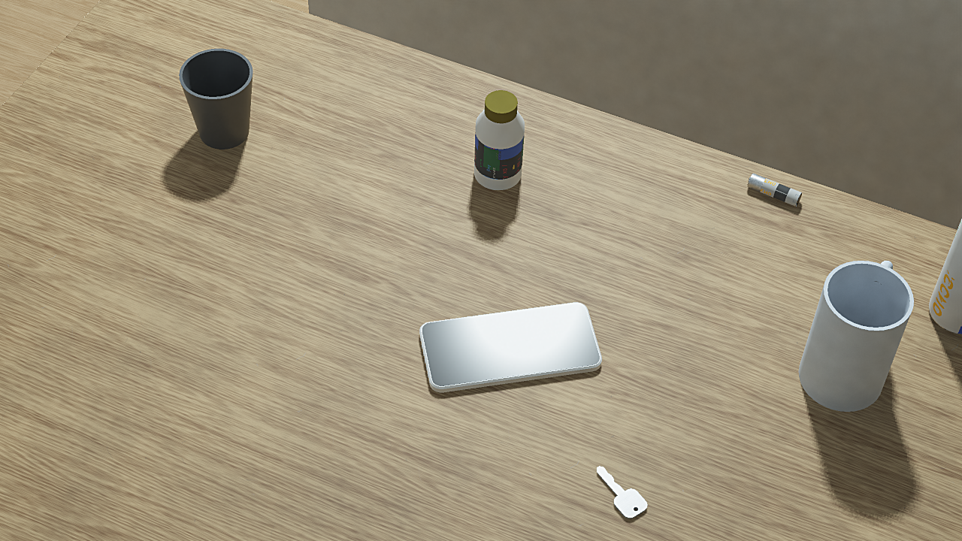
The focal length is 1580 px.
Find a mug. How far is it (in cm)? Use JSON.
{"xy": [848, 349], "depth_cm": 128.5}
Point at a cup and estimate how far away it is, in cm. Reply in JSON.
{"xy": [218, 80], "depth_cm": 152.4}
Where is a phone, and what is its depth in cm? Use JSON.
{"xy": [509, 347], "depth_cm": 137.2}
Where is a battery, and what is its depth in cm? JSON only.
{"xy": [774, 189], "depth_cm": 149.2}
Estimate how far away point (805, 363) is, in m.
1.35
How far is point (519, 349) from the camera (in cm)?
137.1
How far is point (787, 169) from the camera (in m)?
2.02
